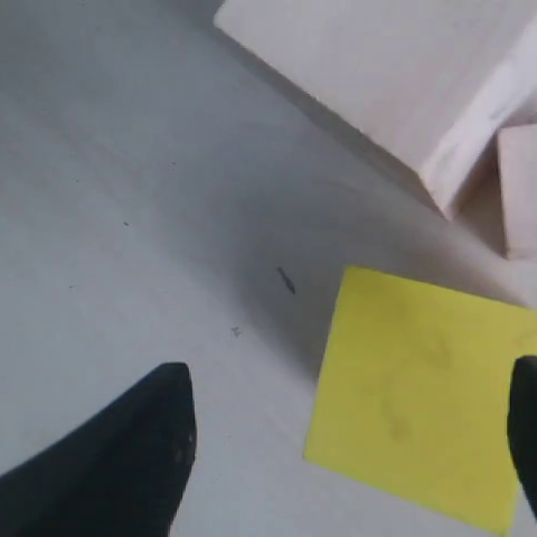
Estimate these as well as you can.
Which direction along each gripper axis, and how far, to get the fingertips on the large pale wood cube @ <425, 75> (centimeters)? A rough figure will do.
right: 2, up: 7, forward: 5

